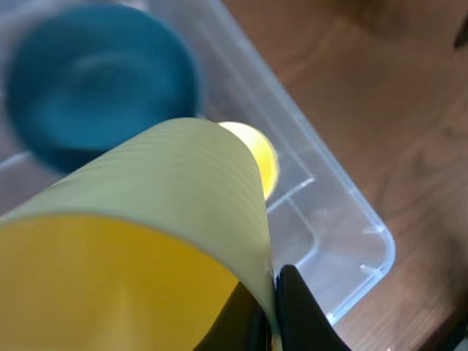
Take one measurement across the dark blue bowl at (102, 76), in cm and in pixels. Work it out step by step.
Actual size ≈ 16.0 cm
Edge pixels: (9, 118), (179, 41)
Size in the image = √((179 - 9)² + (118 - 41)²) = 187 px
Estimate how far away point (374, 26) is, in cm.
51.1
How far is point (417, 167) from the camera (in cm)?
48.4
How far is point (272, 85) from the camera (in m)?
0.302
